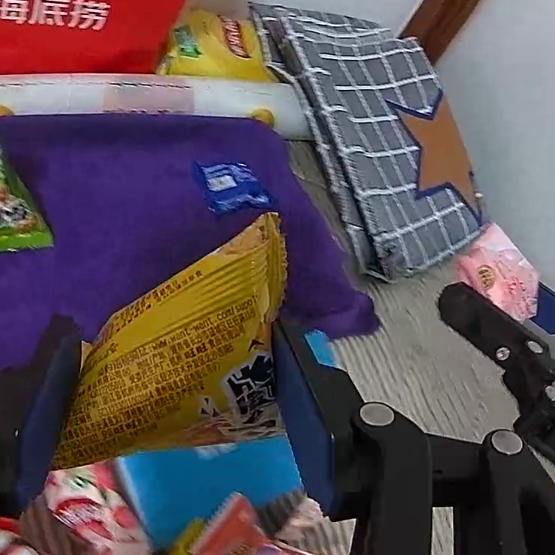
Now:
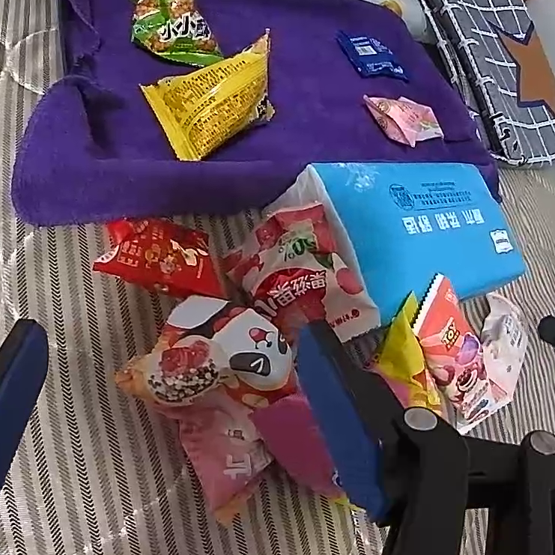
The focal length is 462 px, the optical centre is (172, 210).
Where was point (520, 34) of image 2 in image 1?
[425, 108]
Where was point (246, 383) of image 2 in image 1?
out of view
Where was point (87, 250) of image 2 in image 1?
out of view
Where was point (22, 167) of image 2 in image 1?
out of view
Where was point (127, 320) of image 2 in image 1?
out of view
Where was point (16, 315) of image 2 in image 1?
out of view
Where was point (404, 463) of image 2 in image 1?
on the gripper
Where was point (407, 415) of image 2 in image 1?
on the gripper
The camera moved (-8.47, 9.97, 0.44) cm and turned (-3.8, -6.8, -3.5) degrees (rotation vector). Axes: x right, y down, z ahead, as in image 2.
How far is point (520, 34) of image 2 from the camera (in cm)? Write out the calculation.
In image 1: (425, 108)
Lens distortion: too large to triangulate
Depth by eye: about 46.4 cm
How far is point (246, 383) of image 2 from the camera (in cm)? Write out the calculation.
In image 1: out of view, so can't triangulate
Depth by eye: about 15.3 cm
